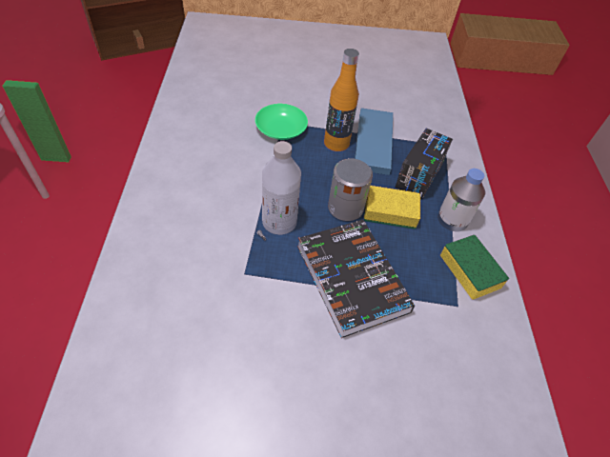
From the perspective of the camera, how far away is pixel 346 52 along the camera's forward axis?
90.0cm

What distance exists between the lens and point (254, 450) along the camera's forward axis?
0.672 meters

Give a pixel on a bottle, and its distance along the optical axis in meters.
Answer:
(280, 190), 0.810 meters

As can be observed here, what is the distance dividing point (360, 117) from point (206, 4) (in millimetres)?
635

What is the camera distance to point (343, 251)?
2.827ft

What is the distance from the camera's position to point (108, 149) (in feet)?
7.066

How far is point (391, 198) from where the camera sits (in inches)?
37.01

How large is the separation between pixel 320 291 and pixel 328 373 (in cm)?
14.7

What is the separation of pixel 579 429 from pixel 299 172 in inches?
54.28

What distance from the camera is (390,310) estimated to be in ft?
2.604

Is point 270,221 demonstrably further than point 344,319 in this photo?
Yes

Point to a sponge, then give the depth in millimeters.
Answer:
(474, 267), 851 millimeters

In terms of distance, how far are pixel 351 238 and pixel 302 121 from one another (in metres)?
0.359

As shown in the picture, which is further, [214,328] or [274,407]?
[214,328]

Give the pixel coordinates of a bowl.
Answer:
(281, 121)

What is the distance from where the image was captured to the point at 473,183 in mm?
859

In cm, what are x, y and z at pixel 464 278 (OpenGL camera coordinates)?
(29.2, -9.1, -85.1)

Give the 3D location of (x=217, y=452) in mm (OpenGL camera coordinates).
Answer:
(-125, -321, -667)

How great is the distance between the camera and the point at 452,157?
108.1cm
